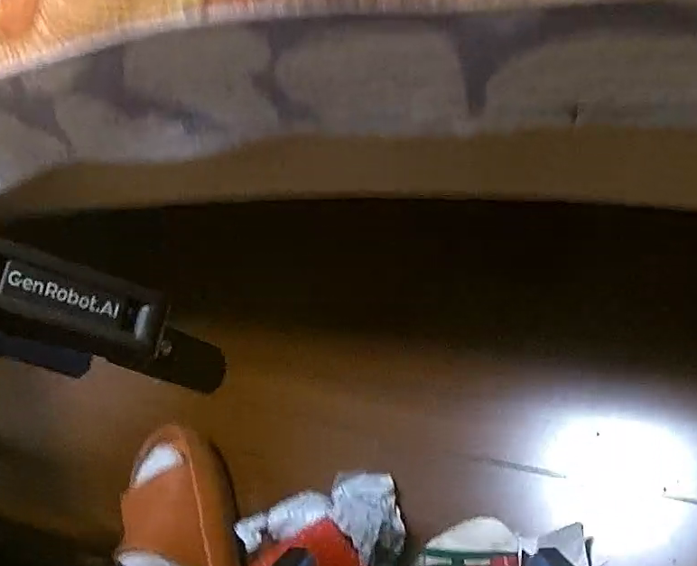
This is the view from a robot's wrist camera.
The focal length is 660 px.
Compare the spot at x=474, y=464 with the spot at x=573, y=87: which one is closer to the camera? spot at x=573, y=87
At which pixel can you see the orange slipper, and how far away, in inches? x=181, y=506, 21.8 in
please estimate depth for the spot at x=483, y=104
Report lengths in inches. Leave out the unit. 11.9
